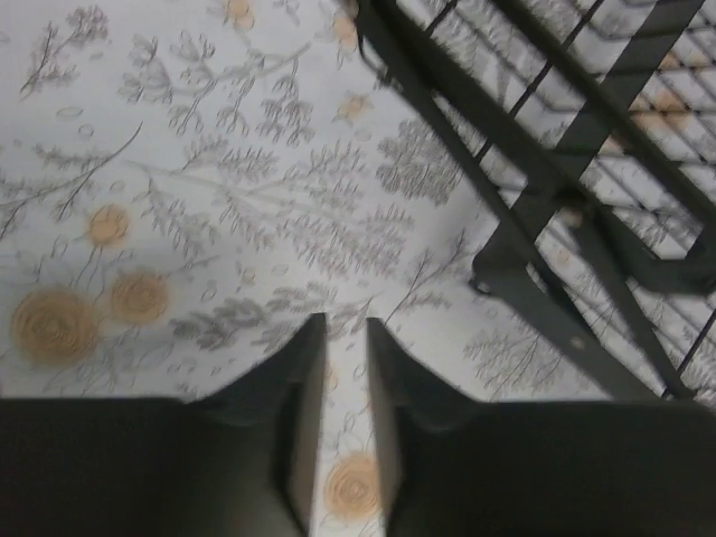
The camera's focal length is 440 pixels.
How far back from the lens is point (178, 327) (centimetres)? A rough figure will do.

23

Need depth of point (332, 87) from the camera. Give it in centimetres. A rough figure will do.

24

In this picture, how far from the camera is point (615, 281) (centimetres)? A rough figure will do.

16

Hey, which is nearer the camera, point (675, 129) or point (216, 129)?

point (216, 129)

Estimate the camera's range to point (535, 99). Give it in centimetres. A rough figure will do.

27

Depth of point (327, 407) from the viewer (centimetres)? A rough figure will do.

25

